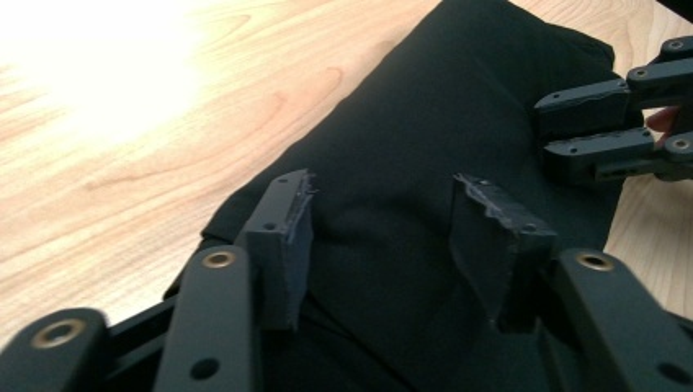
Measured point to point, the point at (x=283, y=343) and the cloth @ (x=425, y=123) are 4.9 inches apart.
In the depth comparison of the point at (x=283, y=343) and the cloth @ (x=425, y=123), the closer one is the point at (x=283, y=343).
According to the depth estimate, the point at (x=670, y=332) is 2.1 inches from the camera.
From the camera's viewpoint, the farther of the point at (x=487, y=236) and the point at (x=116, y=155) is the point at (x=116, y=155).
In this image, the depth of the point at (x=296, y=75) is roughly 7.8 inches.
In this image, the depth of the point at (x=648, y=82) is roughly 6.7 inches.
